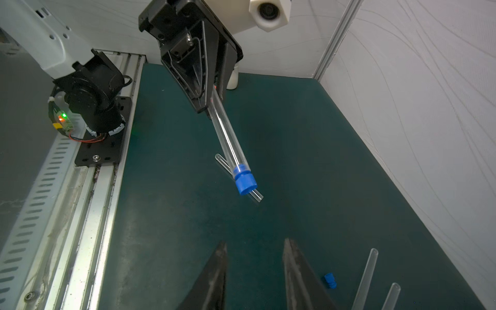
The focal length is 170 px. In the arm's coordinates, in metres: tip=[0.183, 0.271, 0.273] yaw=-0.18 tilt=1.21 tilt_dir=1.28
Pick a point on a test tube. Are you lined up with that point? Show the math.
Test tube: pixel (240, 171)
Going straight down, the gripper lands at: (209, 293)
Error right in the picture ≈ -0.010 m, ignoring height (the point only appears right of the landing spot because of the viewpoint)
Error up in the picture ≈ 0.053 m
Picture right, in the arm's axes = (cos(yaw), sin(yaw)) = (cos(-0.18), sin(-0.18)) = (0.984, -0.179)
Picture up, in the arm's axes = (-sin(yaw), cos(yaw)) = (0.179, 0.984)
Move = error right × picture right + error up × picture up = -0.010 × (0.984, -0.179) + 0.053 × (0.179, 0.984) = (0.000, 0.054) m
Target = tip + move = (0.183, 0.271) + (0.000, 0.054) = (0.183, 0.325) m
Length of the move = √(0.000² + 0.054²) = 0.054 m
Lined up (within 0.02 m)? 0.054 ≥ 0.02, so no
